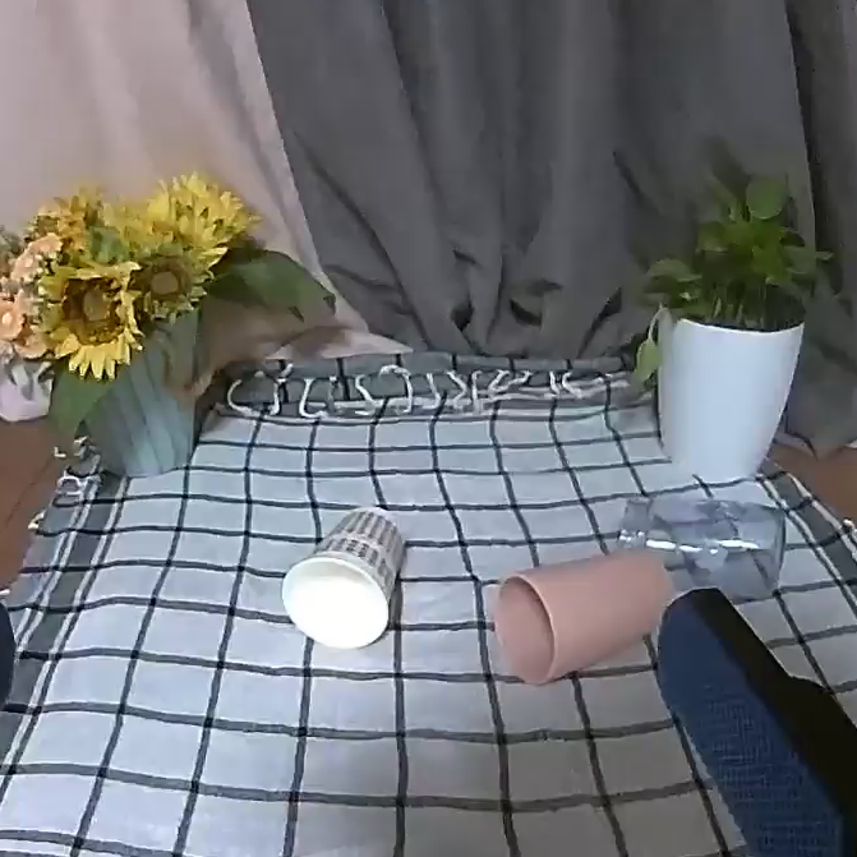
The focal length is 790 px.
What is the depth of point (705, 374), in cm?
63.0
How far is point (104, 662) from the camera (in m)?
0.506
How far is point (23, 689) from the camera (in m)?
0.478
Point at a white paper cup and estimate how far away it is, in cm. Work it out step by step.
Pixel: (333, 591)
Edge pixels: (319, 546), (390, 619)
Size in pixels = √((390 - 319)² + (619 - 546)²) = 102 px
Real size ≈ 6.8 cm
Distance from the camera = focal length × real size / size in pixels = 790 × 6.8 / 102 = 52.7 cm
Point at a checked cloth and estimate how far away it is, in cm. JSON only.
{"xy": [206, 816], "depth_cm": 38.6}
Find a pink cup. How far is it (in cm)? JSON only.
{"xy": [575, 614], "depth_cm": 44.5}
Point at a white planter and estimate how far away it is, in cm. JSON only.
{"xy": [724, 385], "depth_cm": 62.4}
